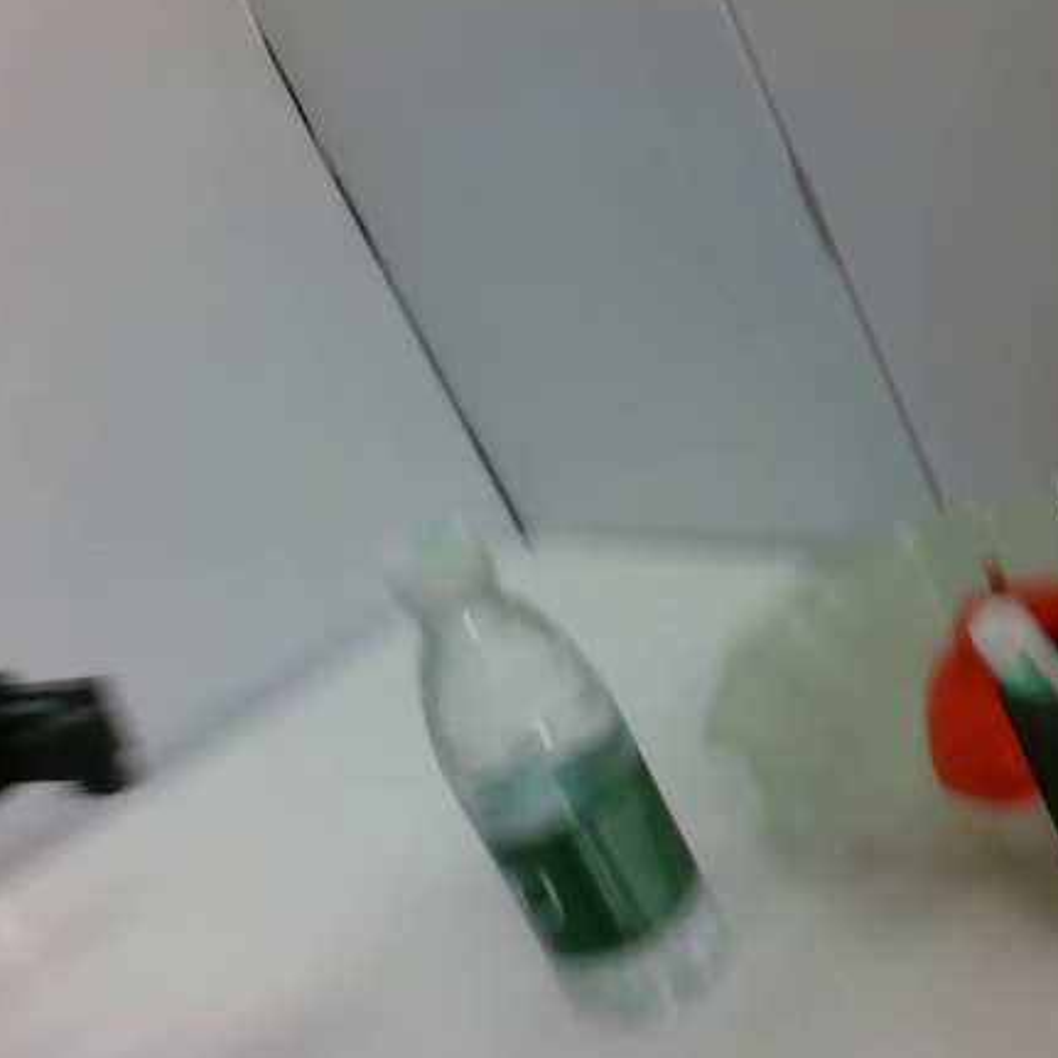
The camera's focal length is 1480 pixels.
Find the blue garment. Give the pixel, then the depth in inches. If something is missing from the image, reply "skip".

skip

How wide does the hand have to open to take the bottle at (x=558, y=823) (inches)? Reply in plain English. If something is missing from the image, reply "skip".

In reality, the bottle at (x=558, y=823) is 2 in wide.

